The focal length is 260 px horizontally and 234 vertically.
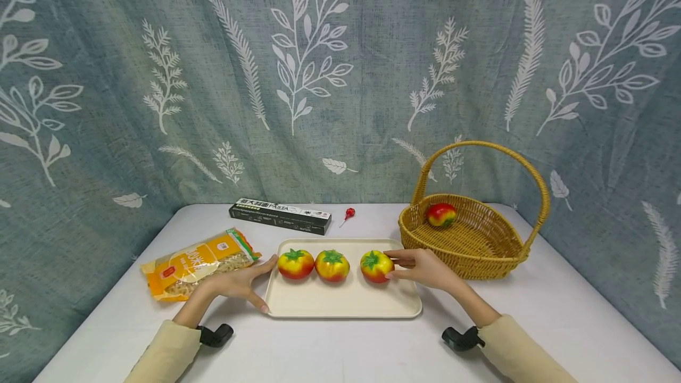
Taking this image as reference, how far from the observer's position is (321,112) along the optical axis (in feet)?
2.09

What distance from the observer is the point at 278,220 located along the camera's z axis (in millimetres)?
708

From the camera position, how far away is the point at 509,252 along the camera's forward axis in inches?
23.00

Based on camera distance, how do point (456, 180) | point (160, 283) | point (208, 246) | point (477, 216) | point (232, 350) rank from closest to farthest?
point (232, 350)
point (160, 283)
point (208, 246)
point (477, 216)
point (456, 180)

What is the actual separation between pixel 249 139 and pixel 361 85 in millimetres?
312

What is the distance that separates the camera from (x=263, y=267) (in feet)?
1.76

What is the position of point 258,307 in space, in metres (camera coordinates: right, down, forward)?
(-0.137, 0.241, 0.487)

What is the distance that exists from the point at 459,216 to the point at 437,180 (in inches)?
4.91

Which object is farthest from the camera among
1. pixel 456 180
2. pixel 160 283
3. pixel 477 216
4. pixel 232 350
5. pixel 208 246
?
pixel 456 180

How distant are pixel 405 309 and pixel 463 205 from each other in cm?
35.8

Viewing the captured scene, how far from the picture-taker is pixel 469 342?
408mm

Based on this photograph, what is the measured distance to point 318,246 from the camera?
0.63m

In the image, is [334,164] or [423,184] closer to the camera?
[423,184]

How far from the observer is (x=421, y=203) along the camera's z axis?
684 mm

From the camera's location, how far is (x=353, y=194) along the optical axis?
785 mm

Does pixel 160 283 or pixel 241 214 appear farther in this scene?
pixel 241 214

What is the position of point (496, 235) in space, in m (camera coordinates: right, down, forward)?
(0.394, 0.120, 0.633)

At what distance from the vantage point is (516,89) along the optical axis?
23.52 inches

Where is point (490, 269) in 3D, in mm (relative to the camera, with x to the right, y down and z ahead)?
(323, 179, 537)

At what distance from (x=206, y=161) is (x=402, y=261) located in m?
0.58

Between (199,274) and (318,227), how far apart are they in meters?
0.29

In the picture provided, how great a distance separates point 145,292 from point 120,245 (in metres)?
0.15
